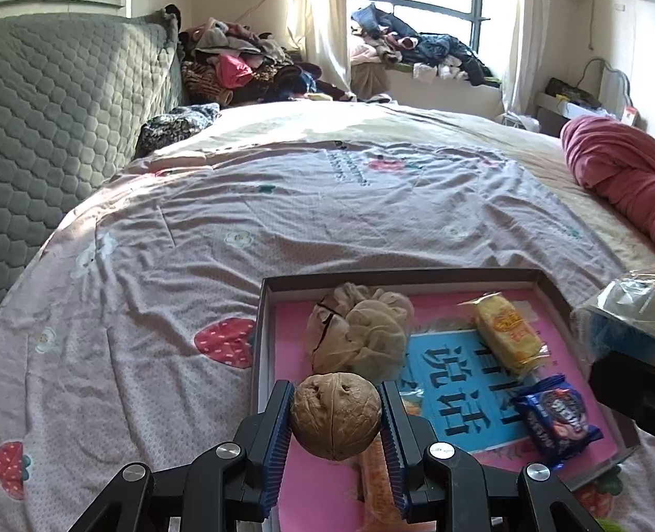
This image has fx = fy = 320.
the spot at (189, 390) observed depth - 8.9 in
camera-to-spot at (119, 411) distance - 8.0 in
farther object (the spot at (168, 210) | the spot at (546, 327)) - The spot at (168, 210)
closest to lens, the spot at (315, 74) or the spot at (529, 203) - The spot at (529, 203)
the spot at (206, 302) camera distance - 11.9 in
